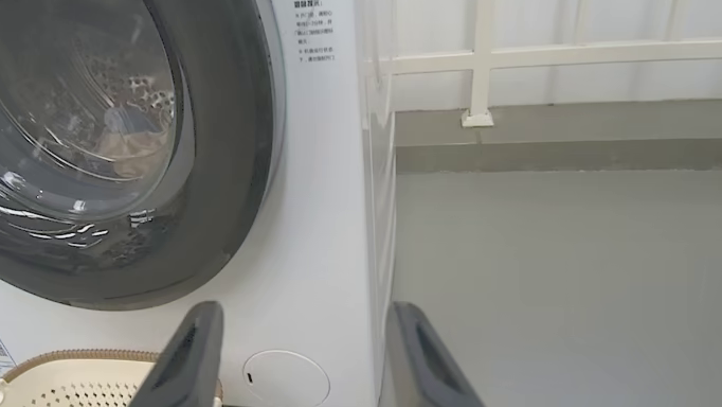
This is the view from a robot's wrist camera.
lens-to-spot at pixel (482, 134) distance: 1253 mm
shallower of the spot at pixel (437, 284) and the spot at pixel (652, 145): the spot at pixel (437, 284)
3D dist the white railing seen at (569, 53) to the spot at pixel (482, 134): 242 mm
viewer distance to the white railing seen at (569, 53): 1213 mm
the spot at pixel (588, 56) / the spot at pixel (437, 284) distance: 671 mm
